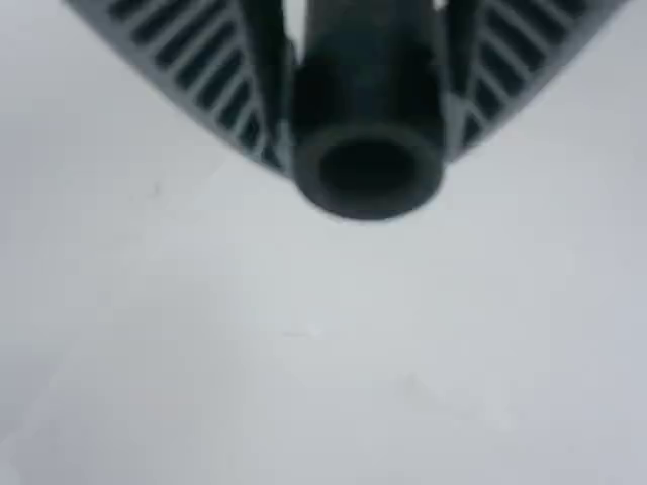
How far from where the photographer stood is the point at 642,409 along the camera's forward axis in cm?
21.6

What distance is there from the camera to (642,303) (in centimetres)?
18.4
